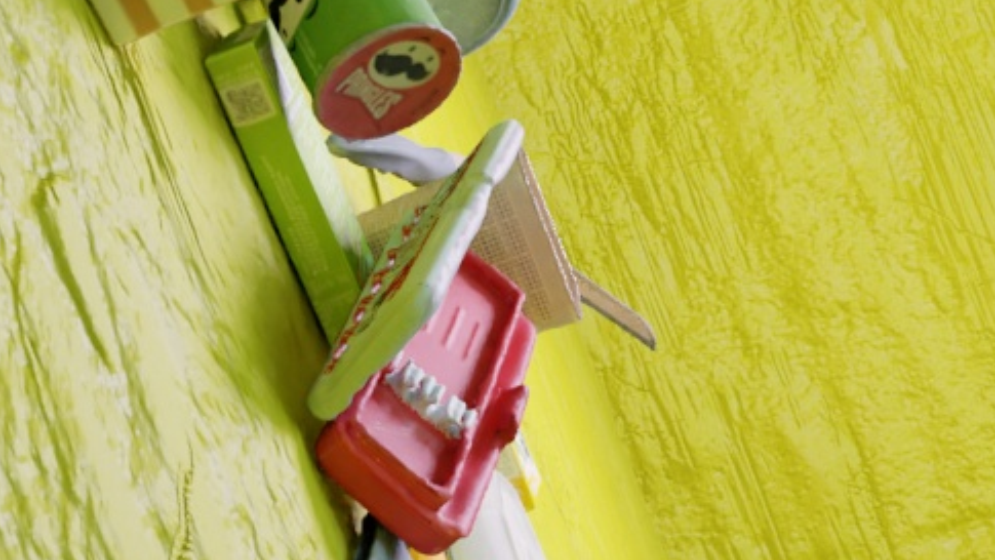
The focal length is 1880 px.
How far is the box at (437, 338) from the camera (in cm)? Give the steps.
Edge pixels: (522, 132), (346, 495)
Physical size: about 17.6 cm
Size in the image = sqrt((522 - 346)^2 + (495 - 132)^2) = 403 px
Distance = focal length * physical size / size in the image = 1880 * 17.6 / 403 = 82.1 cm
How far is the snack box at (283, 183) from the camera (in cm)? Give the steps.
Edge pixels: (229, 34), (351, 313)
Physical size: about 14.4 cm
Size in the image = sqrt((351 - 229)^2 + (313 - 34)^2) = 305 px
Distance = focal length * physical size / size in the image = 1880 * 14.4 / 305 = 88.8 cm
